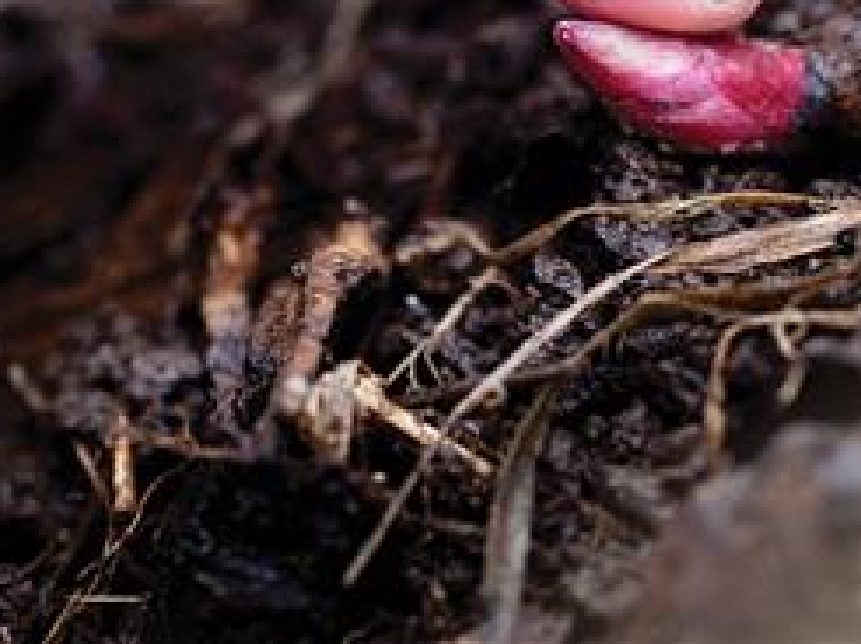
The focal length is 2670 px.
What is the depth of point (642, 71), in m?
0.22
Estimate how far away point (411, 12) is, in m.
0.29
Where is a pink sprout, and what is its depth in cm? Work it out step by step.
Position in the image: (694, 85)
Endpoints: (558, 47), (806, 110)
Span in the image = √((806 - 558)² + (110 - 47)²) = 256 px
Actual span ≈ 2.1 cm
Distance from the camera = focal length · actual span / span in the image = 2670 · 2.1 / 256 = 21.9 cm
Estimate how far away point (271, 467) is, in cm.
19.4
